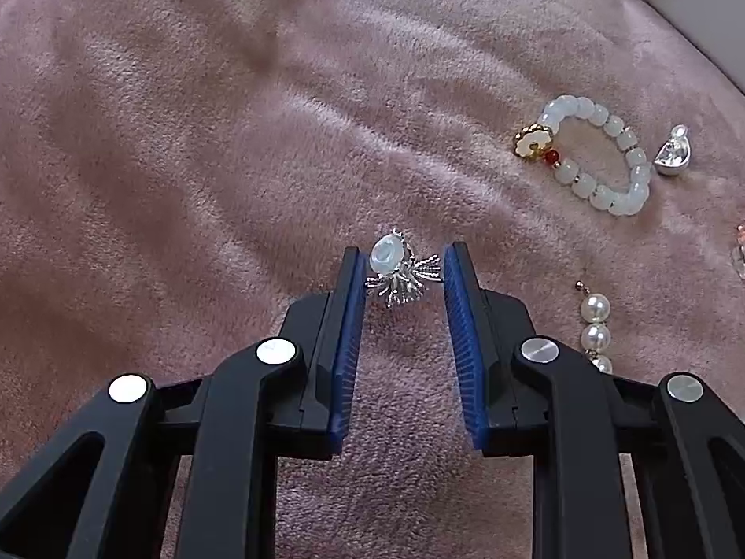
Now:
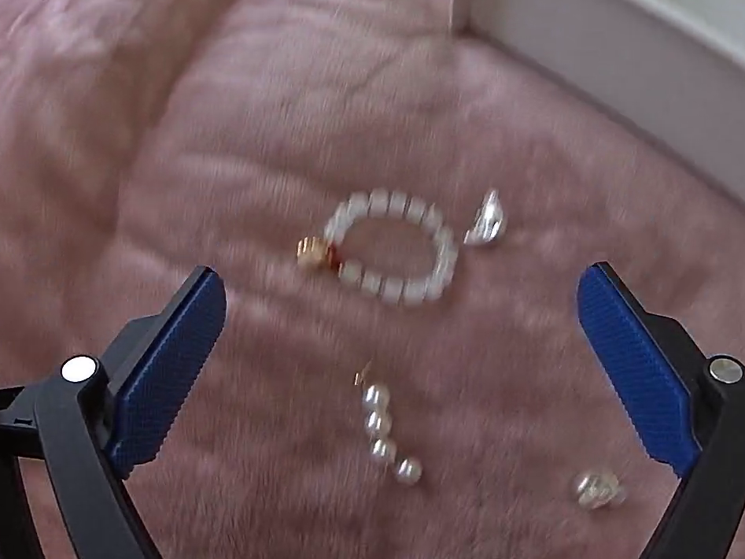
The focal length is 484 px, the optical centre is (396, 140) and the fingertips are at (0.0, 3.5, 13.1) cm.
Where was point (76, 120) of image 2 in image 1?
out of view
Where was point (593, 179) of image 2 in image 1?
[743, 141]
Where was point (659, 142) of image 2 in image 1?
out of view
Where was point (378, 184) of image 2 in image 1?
[581, 90]
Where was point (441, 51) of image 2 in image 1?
out of view
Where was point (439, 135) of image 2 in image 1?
[623, 62]
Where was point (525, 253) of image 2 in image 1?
[700, 191]
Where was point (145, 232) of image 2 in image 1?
[320, 79]
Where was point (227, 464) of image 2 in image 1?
[434, 380]
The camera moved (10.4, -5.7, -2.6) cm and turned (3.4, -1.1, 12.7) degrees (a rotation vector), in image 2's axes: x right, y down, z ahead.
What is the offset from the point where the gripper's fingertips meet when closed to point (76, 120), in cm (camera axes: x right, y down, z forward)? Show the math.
Same point in image 1: out of view, so can't triangulate
Depth by eye ≈ 26.1 cm
Right of the camera ≈ -20.6 cm
Down from the camera ≈ -1.3 cm
Offset = (right, down, depth) - fingertips = (-20.6, -1.3, 26.1) - (0.0, 3.5, 13.1) = (-20.6, -4.8, 13.0) cm
Between the fingers? no
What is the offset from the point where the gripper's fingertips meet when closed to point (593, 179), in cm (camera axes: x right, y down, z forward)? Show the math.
Same point in image 1: (743, 141)
Lens distortion: too large to triangulate
Depth by eye ≈ 27.4 cm
Right of the camera ≈ 11.8 cm
Down from the camera ≈ 2.4 cm
Offset = (right, down, depth) - fingertips = (11.8, 2.4, 27.4) - (0.0, 3.5, 13.1) = (11.8, -1.1, 14.3) cm
Between the fingers? no
